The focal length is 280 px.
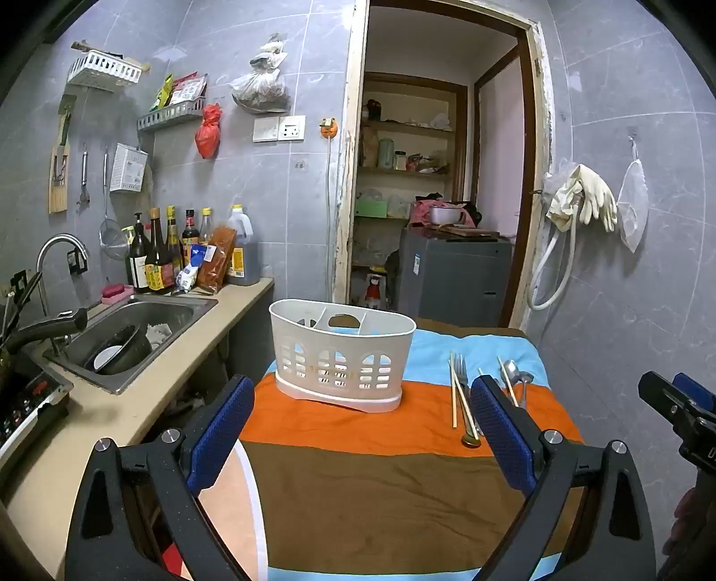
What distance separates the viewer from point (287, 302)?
0.38 meters

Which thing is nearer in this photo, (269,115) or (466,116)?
(269,115)

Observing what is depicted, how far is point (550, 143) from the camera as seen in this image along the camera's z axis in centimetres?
71.5

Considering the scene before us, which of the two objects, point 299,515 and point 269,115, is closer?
point 299,515

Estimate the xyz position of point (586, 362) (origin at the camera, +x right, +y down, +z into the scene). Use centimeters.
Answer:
(76.5, 20.6, 67.6)

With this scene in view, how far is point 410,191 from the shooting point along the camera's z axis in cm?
205.7

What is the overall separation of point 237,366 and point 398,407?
87.1 cm

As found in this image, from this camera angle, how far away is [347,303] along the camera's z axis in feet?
3.23

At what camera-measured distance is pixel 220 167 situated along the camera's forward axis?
76.5 centimetres

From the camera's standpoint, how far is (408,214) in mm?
2033

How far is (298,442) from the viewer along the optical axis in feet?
0.98

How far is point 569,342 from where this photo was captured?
78.5cm

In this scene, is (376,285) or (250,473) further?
(376,285)

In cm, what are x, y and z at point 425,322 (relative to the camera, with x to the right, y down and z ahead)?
(15.4, 4.8, 63.2)

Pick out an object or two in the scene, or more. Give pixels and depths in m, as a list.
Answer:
- sink (165, 307): 0.660 m
- white caddy (343, 353): 0.323 m

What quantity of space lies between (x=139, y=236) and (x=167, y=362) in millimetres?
536

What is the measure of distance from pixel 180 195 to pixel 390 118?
1746 millimetres

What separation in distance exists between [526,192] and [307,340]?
102.4 cm
